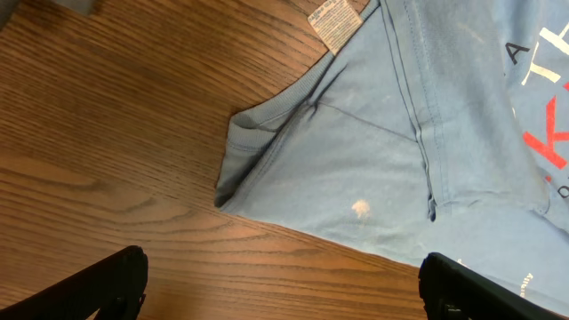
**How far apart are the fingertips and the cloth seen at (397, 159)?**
I estimate 15.5 centimetres.

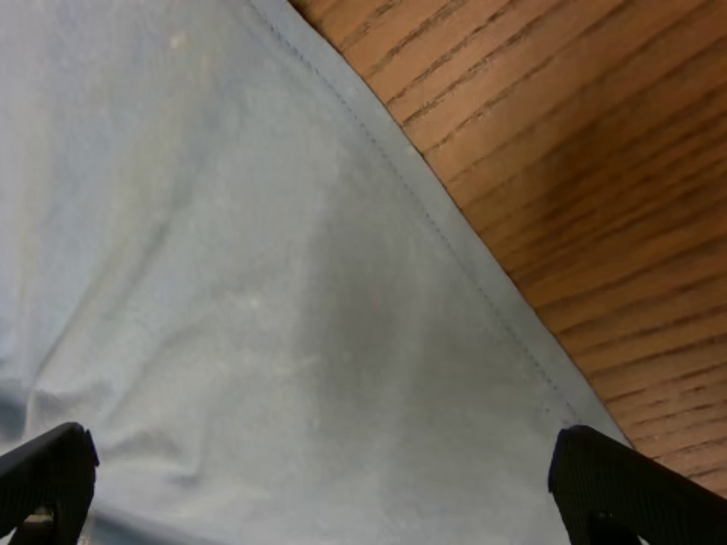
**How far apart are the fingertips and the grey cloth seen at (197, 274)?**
I estimate 11.6 centimetres.

